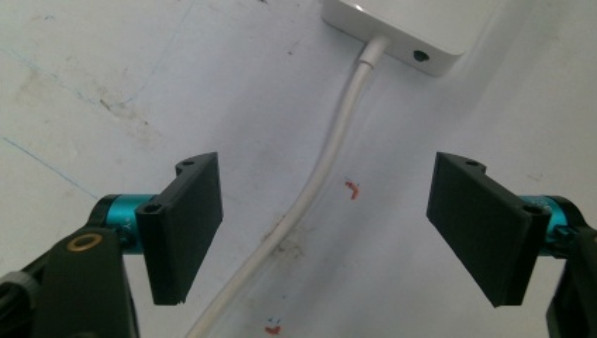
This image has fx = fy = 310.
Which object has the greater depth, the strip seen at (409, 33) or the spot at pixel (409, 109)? The spot at pixel (409, 109).
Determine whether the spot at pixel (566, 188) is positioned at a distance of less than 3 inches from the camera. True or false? False.
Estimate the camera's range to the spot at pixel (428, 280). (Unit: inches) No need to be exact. 7 inches.
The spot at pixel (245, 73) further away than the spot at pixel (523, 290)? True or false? True.
